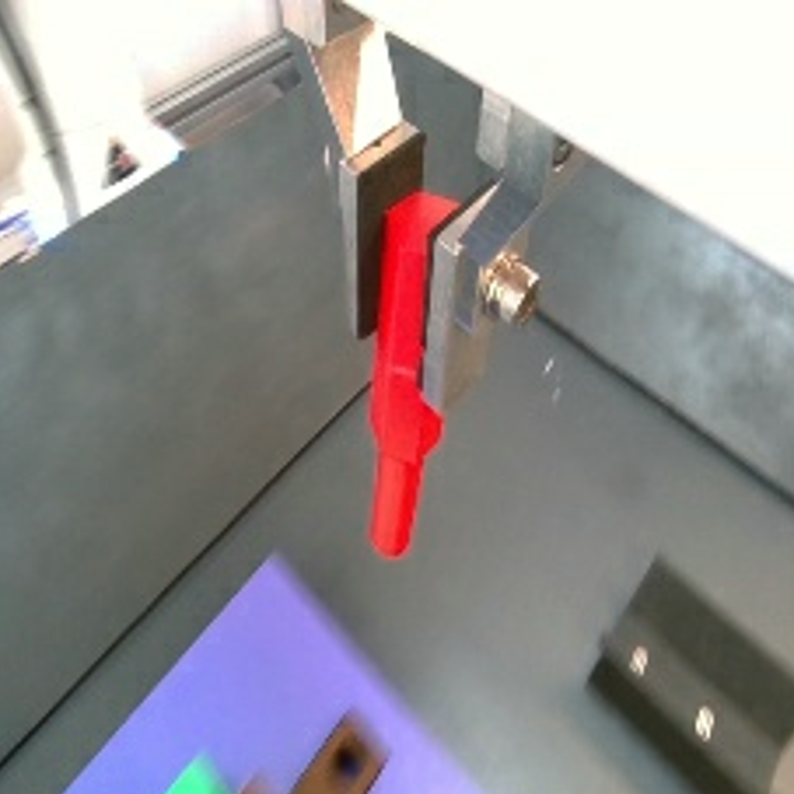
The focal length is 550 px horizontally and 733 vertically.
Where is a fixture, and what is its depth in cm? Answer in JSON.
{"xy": [701, 687], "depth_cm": 39.7}
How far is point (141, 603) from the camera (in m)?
0.42
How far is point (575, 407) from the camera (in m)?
0.53
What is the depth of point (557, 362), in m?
0.56
